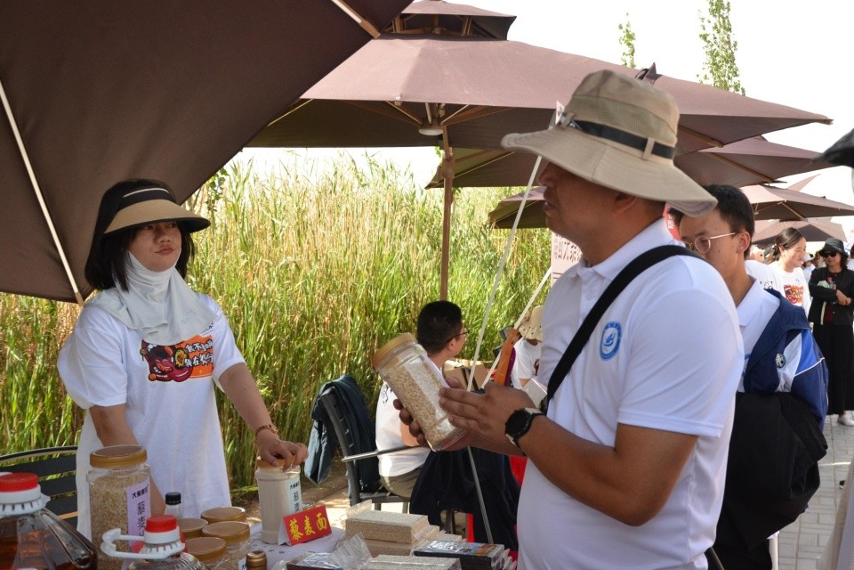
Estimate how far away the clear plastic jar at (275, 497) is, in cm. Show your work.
Edges: (275, 466), (279, 544)
Physical span ≈ 23.9 cm
Span in the image = √((279 - 275)² + (544 - 466)²) = 78 px
Focal length ≈ 830 px
Depth = focal length · physical span / span in the image = 830 · 23.9 / 78 = 254.3 cm
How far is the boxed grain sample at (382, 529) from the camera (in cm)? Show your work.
Edges: (345, 520), (427, 530)
Physical span ≈ 22.9 cm
Span in the image = √((427 - 345)² + (530 - 520)²) = 83 px
Depth = focal length · physical span / span in the image = 830 · 22.9 / 83 = 229.0 cm
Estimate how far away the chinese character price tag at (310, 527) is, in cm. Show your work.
Edges: (285, 531), (328, 517)
Physical span ≈ 13.6 cm
Span in the image = √((328 - 285)² + (531 - 517)²) = 45 px
Depth = focal length · physical span / span in the image = 830 · 13.6 / 45 = 250.8 cm
